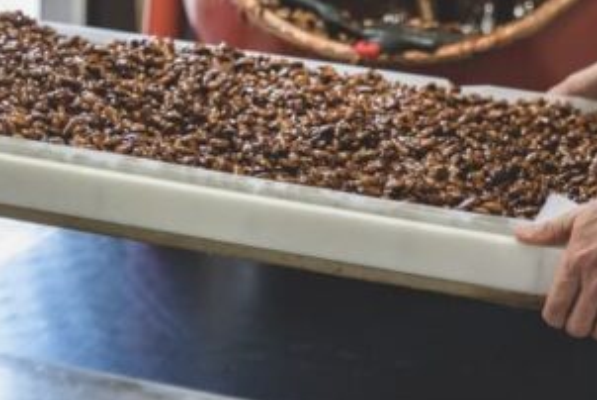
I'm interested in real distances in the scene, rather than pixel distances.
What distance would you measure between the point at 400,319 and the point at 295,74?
0.76m

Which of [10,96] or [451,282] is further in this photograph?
[10,96]

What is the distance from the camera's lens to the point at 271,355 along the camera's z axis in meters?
2.86

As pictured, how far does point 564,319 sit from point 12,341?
1.16m

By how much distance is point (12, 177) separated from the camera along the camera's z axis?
80.2 inches

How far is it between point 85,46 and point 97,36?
74 millimetres

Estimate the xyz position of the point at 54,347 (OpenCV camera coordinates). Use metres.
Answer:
(-0.38, 0.23, 2.75)

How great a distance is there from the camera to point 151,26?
135 inches

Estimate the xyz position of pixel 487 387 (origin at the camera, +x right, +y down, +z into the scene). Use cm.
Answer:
(30, 29, 279)

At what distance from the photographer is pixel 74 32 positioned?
260 cm

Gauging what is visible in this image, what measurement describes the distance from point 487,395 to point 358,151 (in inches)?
29.7

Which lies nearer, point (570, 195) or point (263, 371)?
point (570, 195)

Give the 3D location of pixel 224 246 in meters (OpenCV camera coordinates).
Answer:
(-0.08, 0.05, 1.97)

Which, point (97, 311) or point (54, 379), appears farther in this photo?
point (97, 311)

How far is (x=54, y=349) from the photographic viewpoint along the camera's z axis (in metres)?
2.75

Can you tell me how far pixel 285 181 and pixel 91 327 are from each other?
92cm

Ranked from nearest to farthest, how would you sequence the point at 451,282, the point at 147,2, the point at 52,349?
1. the point at 451,282
2. the point at 52,349
3. the point at 147,2

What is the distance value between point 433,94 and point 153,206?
540 millimetres

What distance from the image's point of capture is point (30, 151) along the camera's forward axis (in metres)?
2.06

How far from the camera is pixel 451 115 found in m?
2.28

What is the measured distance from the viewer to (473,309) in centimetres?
312

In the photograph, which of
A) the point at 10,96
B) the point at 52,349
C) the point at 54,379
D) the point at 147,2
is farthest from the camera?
the point at 147,2

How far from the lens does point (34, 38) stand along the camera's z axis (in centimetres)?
255
